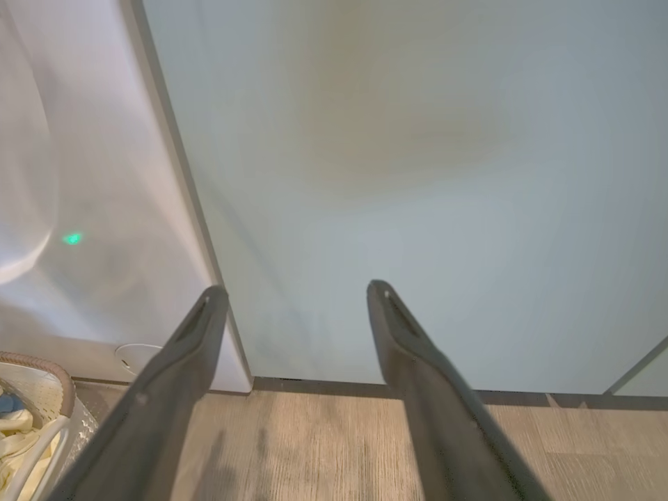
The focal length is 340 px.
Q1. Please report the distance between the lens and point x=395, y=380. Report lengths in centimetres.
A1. 8.5 cm

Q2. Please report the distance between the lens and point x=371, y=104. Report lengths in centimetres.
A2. 18.9 cm

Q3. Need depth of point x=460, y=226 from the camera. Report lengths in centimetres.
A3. 24.7 cm

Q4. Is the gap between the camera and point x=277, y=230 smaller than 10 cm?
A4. No

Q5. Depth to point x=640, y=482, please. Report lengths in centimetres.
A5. 42.4 cm

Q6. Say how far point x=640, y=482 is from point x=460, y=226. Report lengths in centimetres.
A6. 45.2 cm

